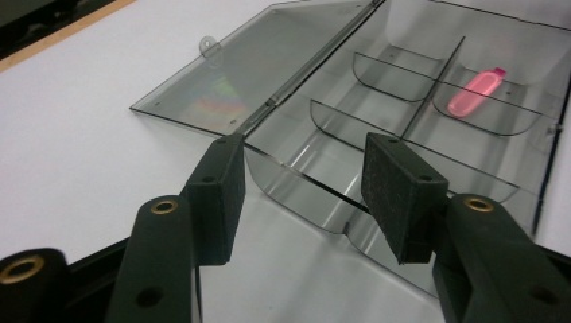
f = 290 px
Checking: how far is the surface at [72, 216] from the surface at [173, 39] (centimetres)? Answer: Looks like 19.1 centimetres.
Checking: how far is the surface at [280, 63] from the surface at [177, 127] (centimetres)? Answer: Looks like 10.4 centimetres.
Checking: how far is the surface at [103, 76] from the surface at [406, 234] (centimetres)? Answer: Looks like 28.2 centimetres.
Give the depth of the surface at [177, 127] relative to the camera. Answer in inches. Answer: Looks like 8.4 inches.
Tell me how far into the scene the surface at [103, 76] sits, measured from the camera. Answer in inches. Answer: It's roughly 10.2 inches from the lens.
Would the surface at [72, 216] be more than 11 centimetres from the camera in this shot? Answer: yes
